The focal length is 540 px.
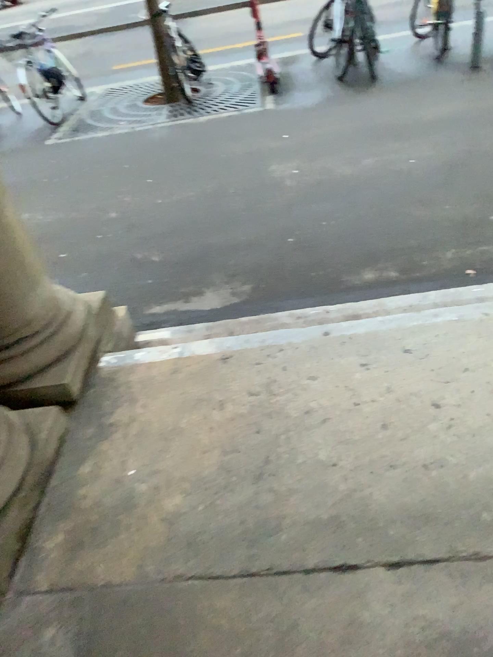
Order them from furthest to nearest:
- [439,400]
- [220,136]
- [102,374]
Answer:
1. [220,136]
2. [102,374]
3. [439,400]

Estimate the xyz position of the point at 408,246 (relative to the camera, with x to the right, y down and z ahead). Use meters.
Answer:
(0.83, -0.38, 2.77)

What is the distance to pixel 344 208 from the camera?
3254 mm

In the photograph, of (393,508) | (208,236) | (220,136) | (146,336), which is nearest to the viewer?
(393,508)

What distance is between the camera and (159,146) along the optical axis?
16.0 ft

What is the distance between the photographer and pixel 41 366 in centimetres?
191

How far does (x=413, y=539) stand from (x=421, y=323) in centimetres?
85

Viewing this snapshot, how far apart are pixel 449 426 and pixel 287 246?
1646mm

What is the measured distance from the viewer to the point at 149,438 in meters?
1.73

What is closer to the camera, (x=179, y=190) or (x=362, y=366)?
(x=362, y=366)

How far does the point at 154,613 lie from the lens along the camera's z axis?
4.18 feet

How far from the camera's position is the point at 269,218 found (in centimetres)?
332

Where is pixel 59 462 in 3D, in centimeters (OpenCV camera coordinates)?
(-59, 44, 172)

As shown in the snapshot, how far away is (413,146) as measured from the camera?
387 cm

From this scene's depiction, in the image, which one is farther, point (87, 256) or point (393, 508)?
point (87, 256)

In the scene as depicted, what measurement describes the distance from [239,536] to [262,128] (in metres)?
4.06

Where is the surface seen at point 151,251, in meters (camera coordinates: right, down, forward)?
(-0.55, -0.41, 3.20)

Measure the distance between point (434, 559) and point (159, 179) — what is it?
351cm

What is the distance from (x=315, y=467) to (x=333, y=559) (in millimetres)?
276

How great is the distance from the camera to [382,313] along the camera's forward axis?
7.03 ft

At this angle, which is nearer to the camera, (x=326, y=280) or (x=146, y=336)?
(x=146, y=336)

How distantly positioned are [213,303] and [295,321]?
512mm

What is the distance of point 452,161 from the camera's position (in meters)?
3.54
